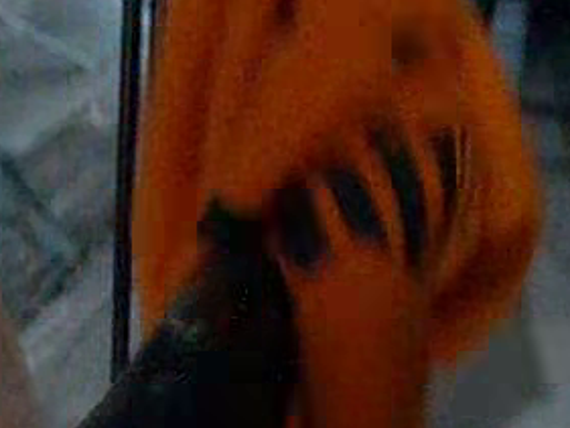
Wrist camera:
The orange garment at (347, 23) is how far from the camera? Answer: Approx. 3.2 inches.
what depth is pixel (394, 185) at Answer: Approx. 3.2 inches.
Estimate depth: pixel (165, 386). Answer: Approx. 2.8 inches.
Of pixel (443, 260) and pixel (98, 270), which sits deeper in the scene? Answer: Pixel (98, 270).
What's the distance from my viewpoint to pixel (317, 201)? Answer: Approx. 3.2 inches.
